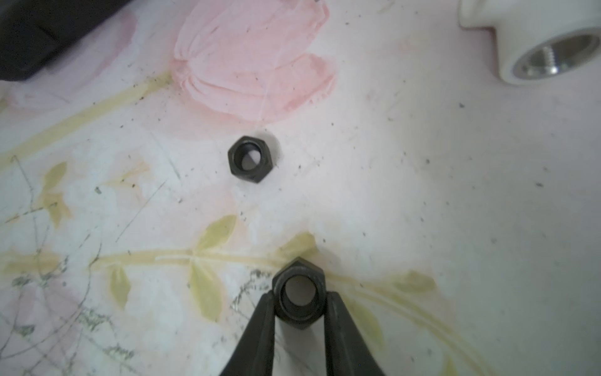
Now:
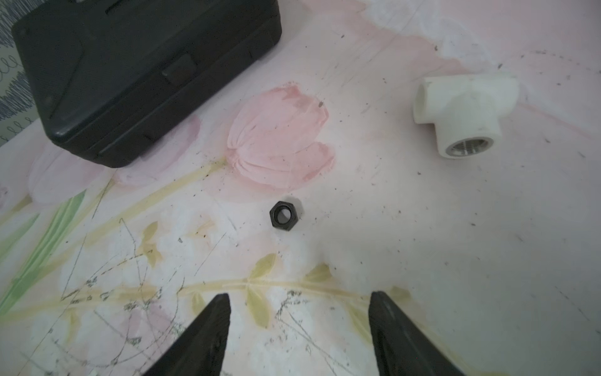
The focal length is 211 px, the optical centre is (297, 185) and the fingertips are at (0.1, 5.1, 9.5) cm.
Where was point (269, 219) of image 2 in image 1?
[228, 164]
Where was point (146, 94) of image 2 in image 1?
out of view
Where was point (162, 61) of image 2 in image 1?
out of view
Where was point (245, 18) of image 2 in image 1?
out of view
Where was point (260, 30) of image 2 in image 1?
out of view
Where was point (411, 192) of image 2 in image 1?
[447, 133]
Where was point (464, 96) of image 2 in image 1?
out of view
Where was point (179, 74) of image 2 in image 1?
out of view
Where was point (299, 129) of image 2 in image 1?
[282, 34]
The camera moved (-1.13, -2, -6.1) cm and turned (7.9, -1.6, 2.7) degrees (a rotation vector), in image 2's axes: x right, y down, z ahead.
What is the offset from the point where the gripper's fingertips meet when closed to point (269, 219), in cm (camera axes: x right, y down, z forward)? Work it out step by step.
In image 1: (228, 164)
Lens distortion: small
With the camera's turn undone = (228, 164) rotated by (-7.9, 1.6, -2.7) degrees = (234, 196)
Shift in x = 234 - 269 = -35 px
Pixels from centre = 234 - 297 = -63 px
Depth = (focal length · move right - pixels from centre · move ahead) / shift = (211 · (-1.13) - (-63) · (-6.1)) / (-35) = (-238.43 - 384.3) / (-35) = -622.73 / (-35) = 17.8 cm
Right of the camera ≈ -2.4 cm
Down from the camera ≈ 2.7 cm
Offset = (right, down, depth) - fingertips = (-2.4, 2.7, 17.8) - (0.1, 5.1, 9.5) = (-2.5, -2.4, 8.3) cm
Between the fingers? no
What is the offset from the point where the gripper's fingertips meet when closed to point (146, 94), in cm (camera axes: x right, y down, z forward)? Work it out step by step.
In image 1: out of view, so can't triangulate
Depth by eye ≈ 18.9 cm
Right of the camera ≈ -13.6 cm
Down from the camera ≈ -7.6 cm
Offset = (right, down, depth) - fingertips = (-13.6, -7.6, 18.9) - (0.1, 5.1, 9.5) = (-13.7, -12.7, 9.4) cm
Between the fingers? no
